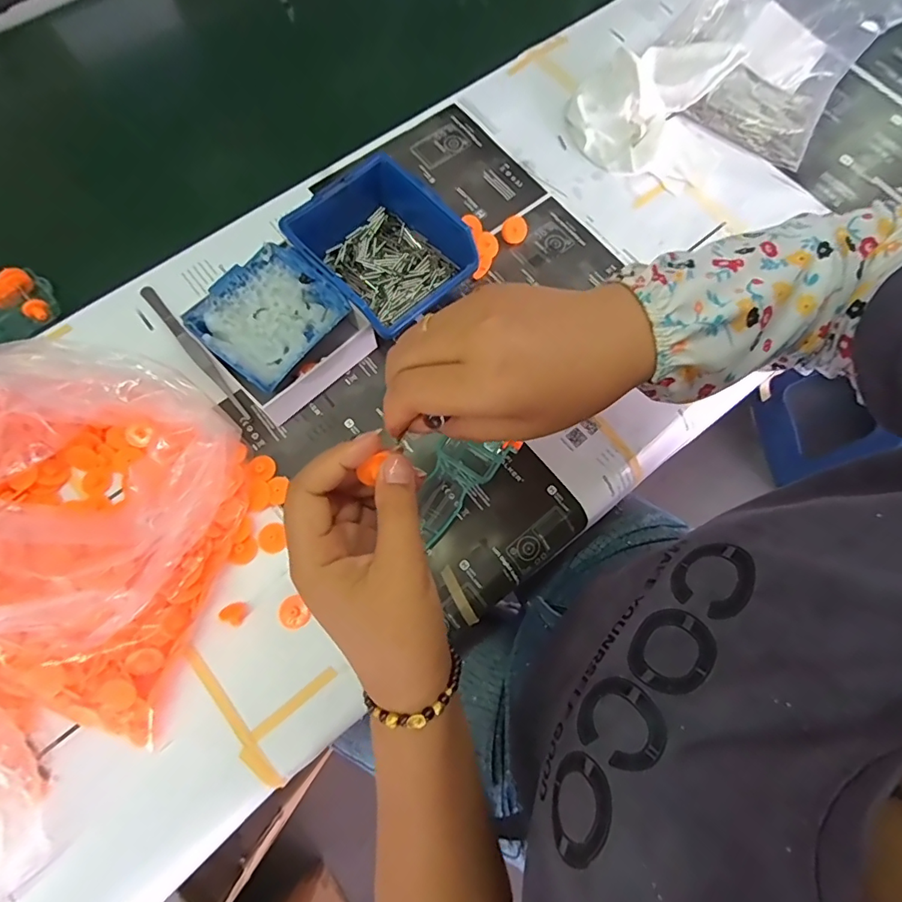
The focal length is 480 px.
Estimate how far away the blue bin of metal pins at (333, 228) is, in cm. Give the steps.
Edges: (331, 184), (447, 304)
Actual span parallel to the image plane ≈ 13.9 cm
Span in pixels = √((447 - 331)² + (304 - 184)²) = 167 px
Distance from the camera = focal length × actual span / span in pixels = 480 × 13.9 / 167 = 40.0 cm
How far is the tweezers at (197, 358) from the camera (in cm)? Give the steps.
Edges: (140, 289), (251, 417)
Actual span parallel to the image plane ≈ 13.9 cm
Span in pixels = √((251 - 140)² + (417 - 289)²) = 169 px
Distance from the camera = focal length × actual span / span in pixels = 480 × 13.9 / 169 = 39.5 cm
